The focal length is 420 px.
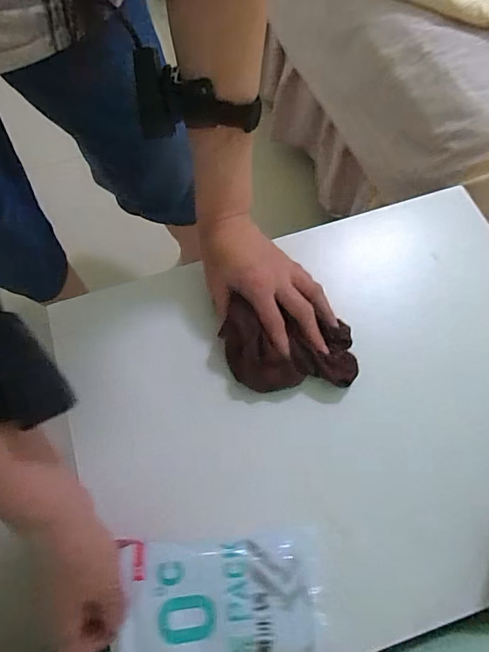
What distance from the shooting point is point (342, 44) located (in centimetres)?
78.1

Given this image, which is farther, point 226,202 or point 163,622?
point 226,202

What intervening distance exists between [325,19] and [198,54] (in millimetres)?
627

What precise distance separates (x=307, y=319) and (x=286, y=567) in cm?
21.6

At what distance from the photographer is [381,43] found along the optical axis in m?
0.715

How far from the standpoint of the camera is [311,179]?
1.091 m

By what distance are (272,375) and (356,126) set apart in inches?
23.68

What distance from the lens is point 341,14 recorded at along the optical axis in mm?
768

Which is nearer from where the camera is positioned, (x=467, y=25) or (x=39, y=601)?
(x=39, y=601)

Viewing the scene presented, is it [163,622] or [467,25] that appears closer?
[163,622]

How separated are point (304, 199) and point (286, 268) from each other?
0.744 meters

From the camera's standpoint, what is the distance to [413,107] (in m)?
0.683

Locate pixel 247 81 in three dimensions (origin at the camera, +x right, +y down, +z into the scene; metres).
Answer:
(0.002, -0.193, 0.343)

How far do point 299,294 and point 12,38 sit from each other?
1.301ft

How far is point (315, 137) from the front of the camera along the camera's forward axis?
106.4cm

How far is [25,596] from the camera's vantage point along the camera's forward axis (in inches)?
31.73

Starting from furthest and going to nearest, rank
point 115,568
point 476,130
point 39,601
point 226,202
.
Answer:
point 476,130 > point 226,202 > point 115,568 > point 39,601

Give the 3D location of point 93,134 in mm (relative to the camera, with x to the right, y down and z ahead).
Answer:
(-202, -254, 561)

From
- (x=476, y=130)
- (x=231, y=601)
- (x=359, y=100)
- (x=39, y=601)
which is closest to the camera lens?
(x=39, y=601)

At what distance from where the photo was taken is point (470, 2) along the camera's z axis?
0.659 m

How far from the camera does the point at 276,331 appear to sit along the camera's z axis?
1.303 feet

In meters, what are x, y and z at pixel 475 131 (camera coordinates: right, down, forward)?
(0.307, -0.258, 0.593)

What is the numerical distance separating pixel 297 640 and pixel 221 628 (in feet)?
0.194
